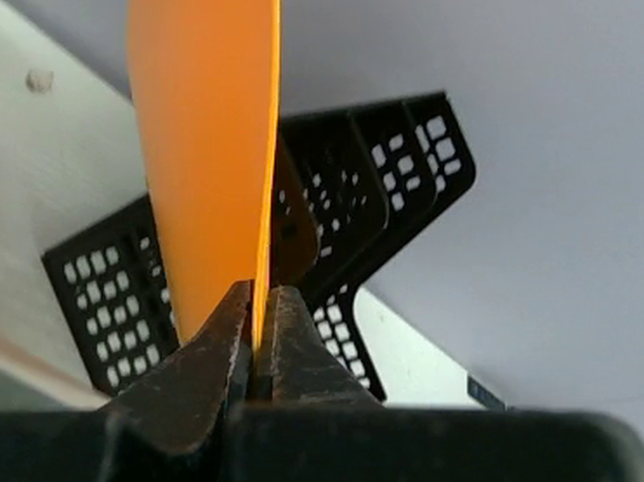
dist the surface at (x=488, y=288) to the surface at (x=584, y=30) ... 385 millimetres
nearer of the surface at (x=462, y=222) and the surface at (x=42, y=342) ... the surface at (x=42, y=342)
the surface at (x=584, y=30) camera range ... 558 millimetres
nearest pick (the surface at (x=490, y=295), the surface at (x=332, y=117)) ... the surface at (x=332, y=117)
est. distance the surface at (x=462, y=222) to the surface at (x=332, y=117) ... 366 millimetres
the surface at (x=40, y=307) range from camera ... 542 millimetres
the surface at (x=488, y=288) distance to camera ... 866 millimetres
